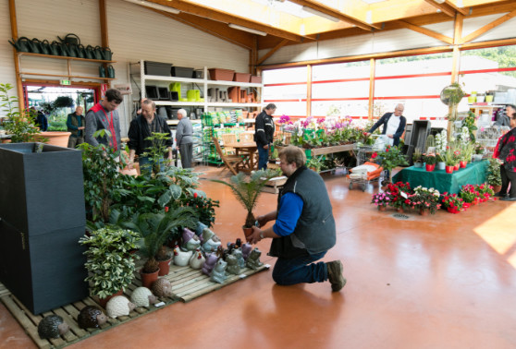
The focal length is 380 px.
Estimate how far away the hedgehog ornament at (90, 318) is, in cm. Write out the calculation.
Opposite edges: (77, 317), (107, 317)
Physical span ≈ 20.9 cm
Apparent span = 107 − 77 = 30 px
Depth = focal length × physical span ÷ apparent span = 380 × 20.9 ÷ 30 = 264.7 cm
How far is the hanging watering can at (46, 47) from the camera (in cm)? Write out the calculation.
Opposite edges: (46, 39), (46, 54)
Physical span ≈ 35.9 cm
Apparent span = 54 − 39 = 15 px
Depth = focal length × physical span ÷ apparent span = 380 × 35.9 ÷ 15 = 909.5 cm
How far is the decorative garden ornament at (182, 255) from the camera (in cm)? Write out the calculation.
Opposite edges: (178, 246), (178, 266)
Physical span ≈ 19.4 cm
Apparent span = 266 − 246 = 20 px
Depth = focal length × physical span ÷ apparent span = 380 × 19.4 ÷ 20 = 368.6 cm
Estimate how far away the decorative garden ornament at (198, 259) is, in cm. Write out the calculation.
Opposite edges: (201, 251), (192, 268)
Physical span ≈ 19.1 cm
Apparent span = √((201 − 192)² + (268 − 251)²) = 19 px
Depth = focal length × physical span ÷ apparent span = 380 × 19.1 ÷ 19 = 382.0 cm
